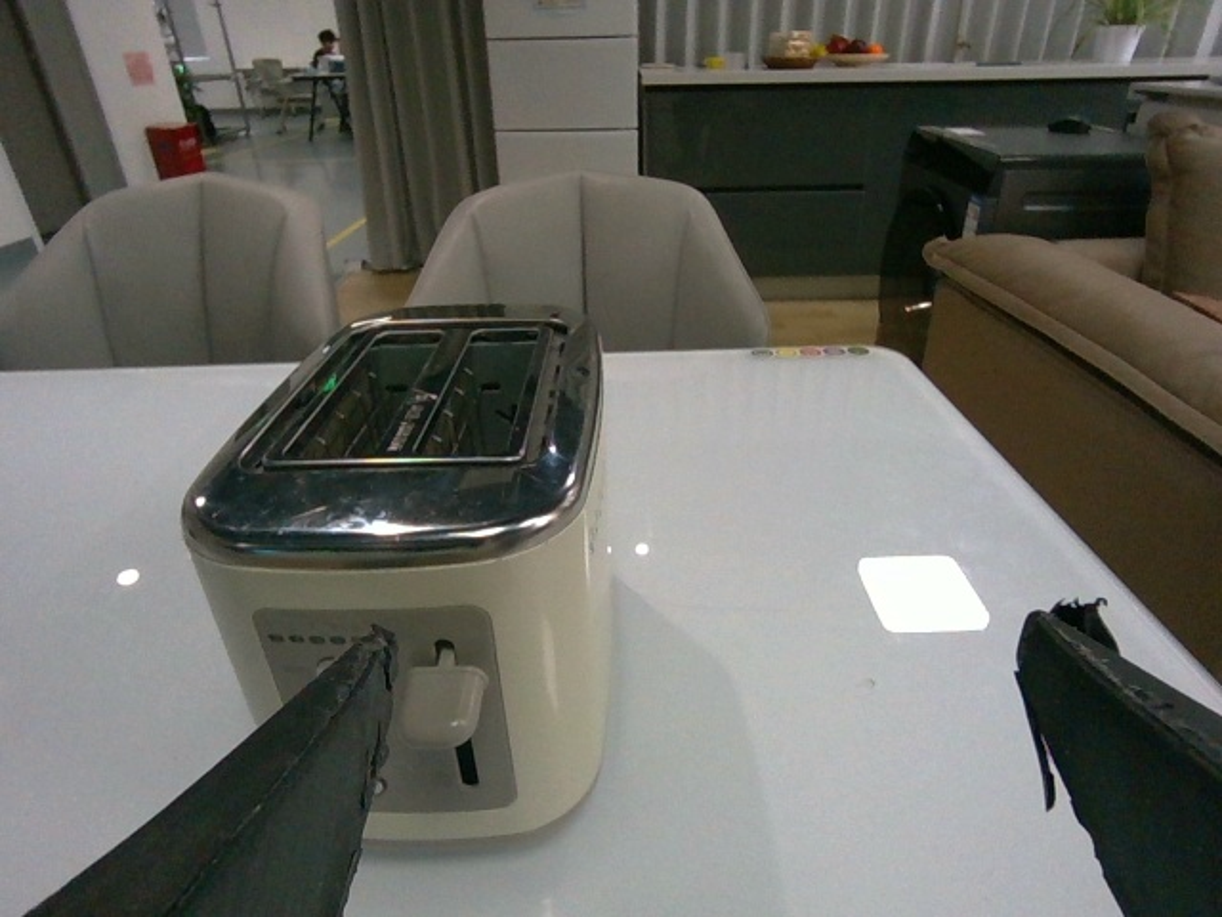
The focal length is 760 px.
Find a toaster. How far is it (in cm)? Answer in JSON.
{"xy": [413, 574], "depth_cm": 24.9}
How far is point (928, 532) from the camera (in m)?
0.569
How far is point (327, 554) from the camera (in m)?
0.248
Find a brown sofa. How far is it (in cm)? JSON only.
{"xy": [1087, 363], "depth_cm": 119.1}
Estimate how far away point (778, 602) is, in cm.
50.3
